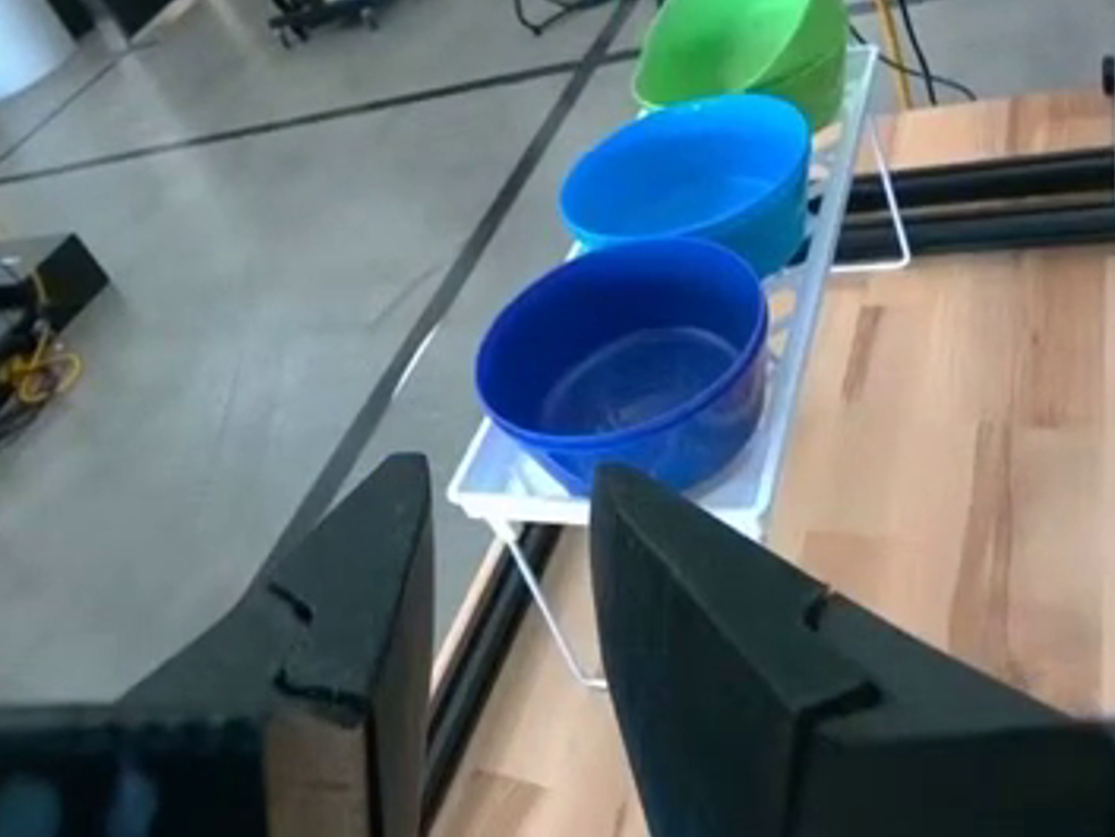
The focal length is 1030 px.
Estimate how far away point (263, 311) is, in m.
2.89
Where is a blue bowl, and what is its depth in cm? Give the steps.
Location: (617, 374)
Opposite edges: (478, 367), (765, 367)
Size in pixels = 765 − 478 = 287 px
Real size ≈ 11.6 cm
Distance = focal length × real size / size in pixels = 1030 × 11.6 / 287 = 41.6 cm
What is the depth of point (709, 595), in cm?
7.5
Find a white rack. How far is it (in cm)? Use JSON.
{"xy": [503, 491], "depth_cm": 42.4}
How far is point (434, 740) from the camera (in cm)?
51.9
